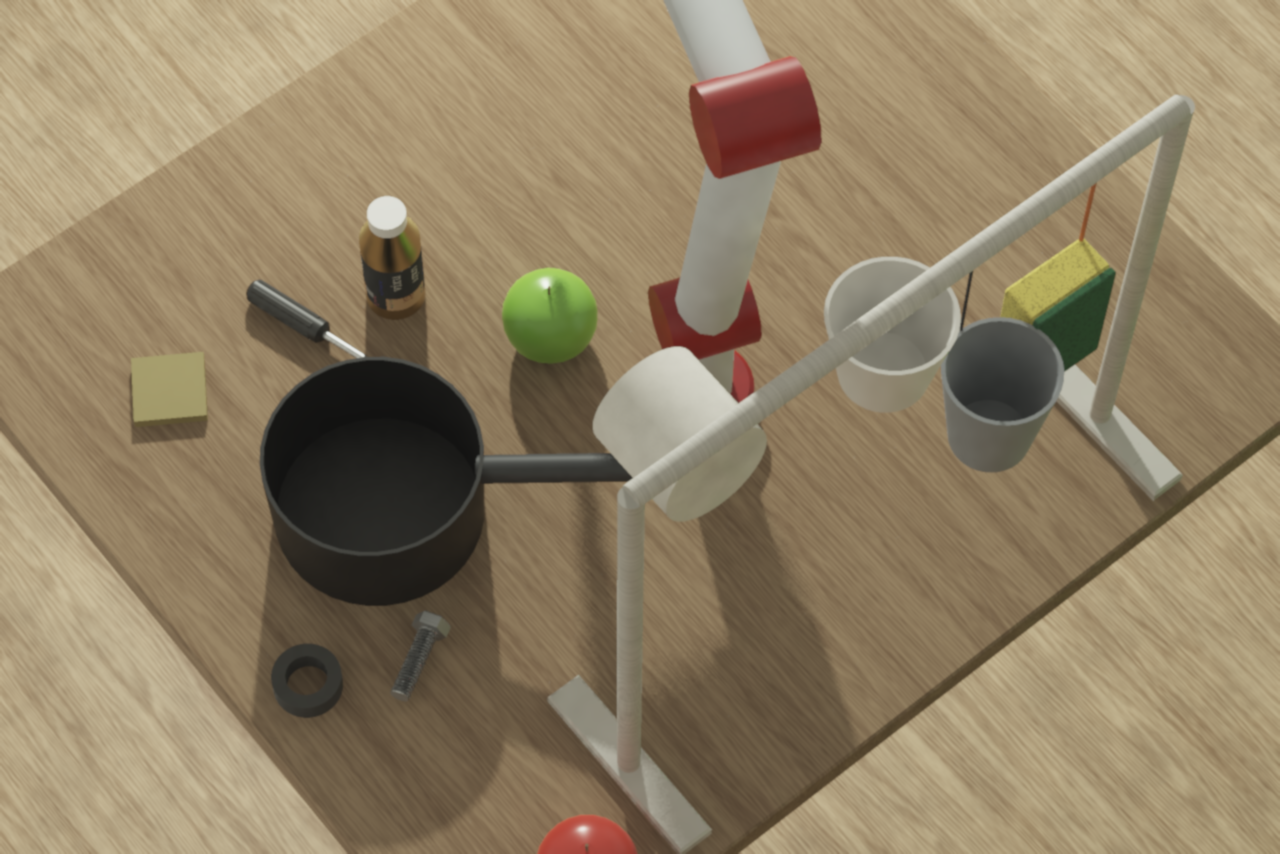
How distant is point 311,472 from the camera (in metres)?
2.686

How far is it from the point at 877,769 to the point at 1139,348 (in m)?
0.955

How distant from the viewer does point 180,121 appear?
3961mm

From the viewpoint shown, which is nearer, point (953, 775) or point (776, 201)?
point (776, 201)

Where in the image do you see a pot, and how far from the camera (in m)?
(389, 479), 2.684 m

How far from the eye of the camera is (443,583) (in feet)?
8.674

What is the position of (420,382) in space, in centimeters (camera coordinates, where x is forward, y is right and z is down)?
(264.5, -17.0, -3.4)

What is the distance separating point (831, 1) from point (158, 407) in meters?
0.673

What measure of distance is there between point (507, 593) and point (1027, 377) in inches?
18.85

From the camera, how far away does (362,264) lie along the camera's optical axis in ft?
8.886

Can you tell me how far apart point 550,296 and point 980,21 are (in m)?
1.477

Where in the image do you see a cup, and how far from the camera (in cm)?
(998, 391), 241.9 cm

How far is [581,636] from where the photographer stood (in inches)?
103.38

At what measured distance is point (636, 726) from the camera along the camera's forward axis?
2.487 meters

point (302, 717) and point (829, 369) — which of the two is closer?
point (829, 369)

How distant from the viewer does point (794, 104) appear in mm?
2202

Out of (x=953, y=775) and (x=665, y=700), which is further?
(x=953, y=775)

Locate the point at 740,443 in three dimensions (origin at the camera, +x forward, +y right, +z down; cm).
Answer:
(222.8, 6.5, 1.1)

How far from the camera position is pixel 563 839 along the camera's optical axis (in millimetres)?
2479
